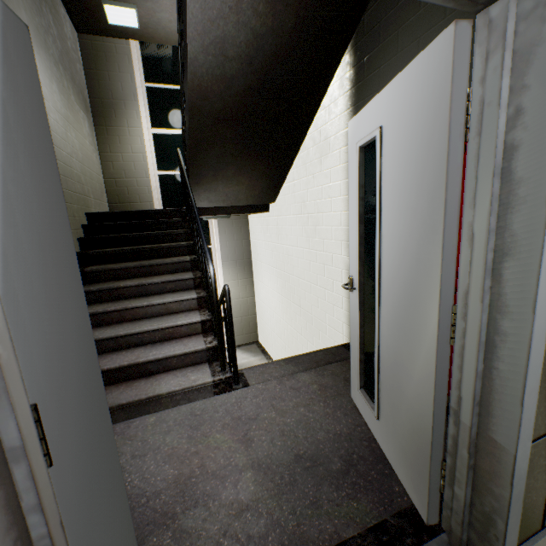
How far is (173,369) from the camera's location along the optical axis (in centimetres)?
253

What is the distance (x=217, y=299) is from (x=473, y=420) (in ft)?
5.95

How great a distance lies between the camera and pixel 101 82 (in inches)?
211

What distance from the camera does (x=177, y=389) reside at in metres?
2.24

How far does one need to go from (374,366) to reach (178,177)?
19.6 feet

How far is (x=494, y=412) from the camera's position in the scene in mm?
1000

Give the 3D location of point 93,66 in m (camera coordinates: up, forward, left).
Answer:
(3.99, 5.26, 3.46)

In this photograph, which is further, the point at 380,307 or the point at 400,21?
the point at 400,21

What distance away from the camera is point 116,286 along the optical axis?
3.03 meters

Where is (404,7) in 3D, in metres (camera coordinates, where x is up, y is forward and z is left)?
(1.97, 2.02, -0.98)

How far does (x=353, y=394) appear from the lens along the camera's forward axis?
7.16 ft

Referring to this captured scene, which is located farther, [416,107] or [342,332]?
[342,332]

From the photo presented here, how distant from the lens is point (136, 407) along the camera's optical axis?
2172 mm

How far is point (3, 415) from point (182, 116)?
451cm

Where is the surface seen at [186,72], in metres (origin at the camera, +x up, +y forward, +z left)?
(1.91, 2.61, 0.83)

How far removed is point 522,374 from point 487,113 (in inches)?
33.7

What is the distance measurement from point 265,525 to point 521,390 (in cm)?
130

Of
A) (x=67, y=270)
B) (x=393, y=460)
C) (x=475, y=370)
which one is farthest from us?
(x=393, y=460)

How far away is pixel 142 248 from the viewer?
3604 mm

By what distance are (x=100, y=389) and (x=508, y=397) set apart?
145cm

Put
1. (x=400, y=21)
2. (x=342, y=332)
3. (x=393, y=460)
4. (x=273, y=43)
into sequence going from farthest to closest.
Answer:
(x=342, y=332) > (x=273, y=43) > (x=400, y=21) > (x=393, y=460)

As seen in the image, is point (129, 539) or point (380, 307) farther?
point (380, 307)

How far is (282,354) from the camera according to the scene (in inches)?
224
